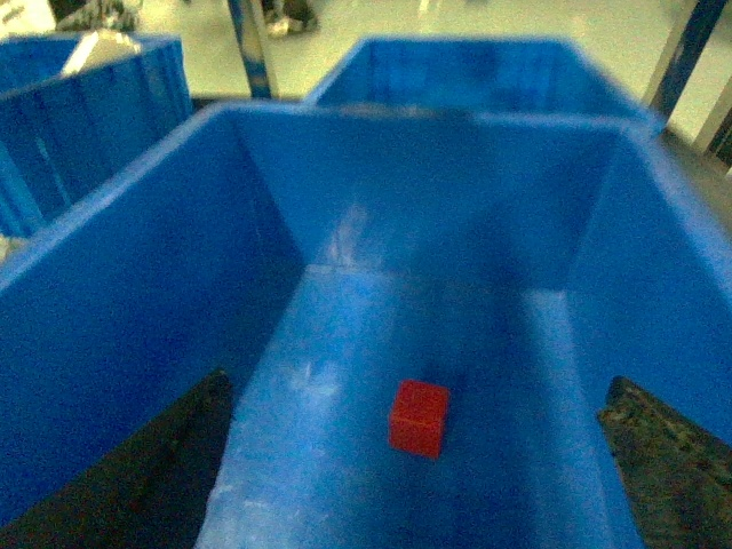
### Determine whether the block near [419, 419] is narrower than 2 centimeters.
no

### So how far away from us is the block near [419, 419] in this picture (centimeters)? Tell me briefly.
The estimated depth of the block near [419, 419] from the camera is 30.1 centimeters.

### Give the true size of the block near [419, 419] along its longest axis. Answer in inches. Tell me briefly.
From one end to the other, the block near [419, 419] is roughly 2.0 inches.

